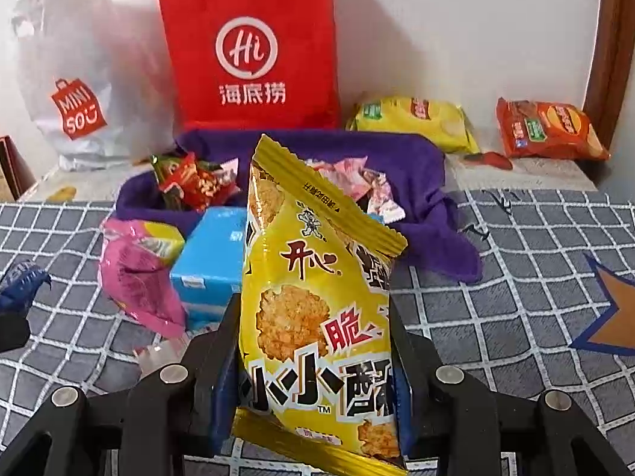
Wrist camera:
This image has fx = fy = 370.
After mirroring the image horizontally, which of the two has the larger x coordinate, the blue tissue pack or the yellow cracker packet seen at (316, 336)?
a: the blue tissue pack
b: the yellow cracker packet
a
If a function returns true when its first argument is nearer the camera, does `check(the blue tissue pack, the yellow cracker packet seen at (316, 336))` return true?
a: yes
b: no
b
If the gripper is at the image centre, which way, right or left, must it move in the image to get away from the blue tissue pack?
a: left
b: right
b
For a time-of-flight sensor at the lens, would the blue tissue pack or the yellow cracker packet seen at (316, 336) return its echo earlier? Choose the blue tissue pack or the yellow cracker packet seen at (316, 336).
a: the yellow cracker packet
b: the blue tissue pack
a
